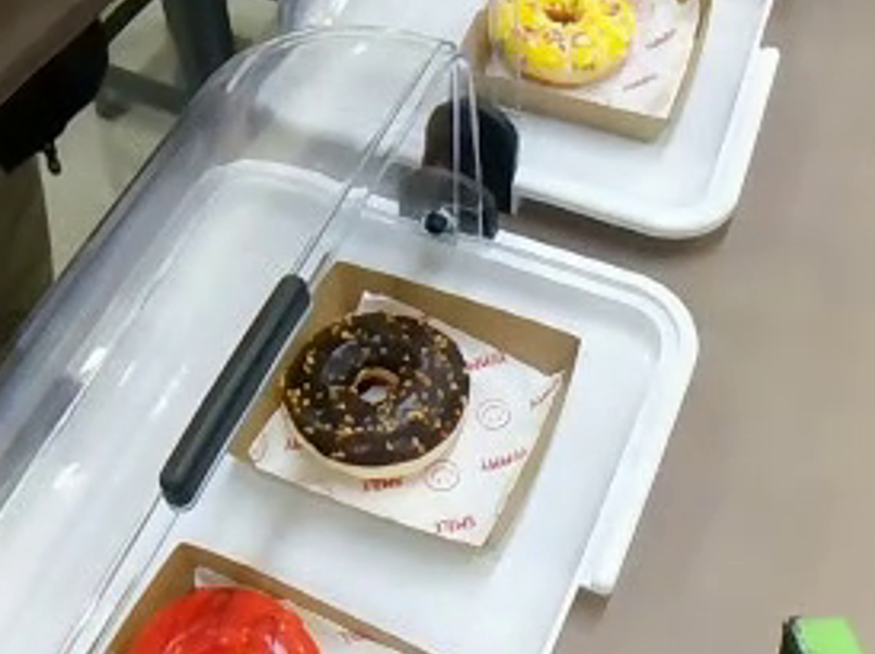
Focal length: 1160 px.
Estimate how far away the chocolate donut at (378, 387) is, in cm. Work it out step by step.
True size ≈ 9.3 cm
Edges: (316, 453), (438, 331)
Size in the image = √((438 - 316)² + (453 - 331)²) = 173 px
Distance = focal length · true size / size in the image = 1160 · 9.3 / 173 = 62.4 cm
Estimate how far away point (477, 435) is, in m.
0.59
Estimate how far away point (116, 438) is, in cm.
59.7
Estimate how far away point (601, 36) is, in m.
0.75
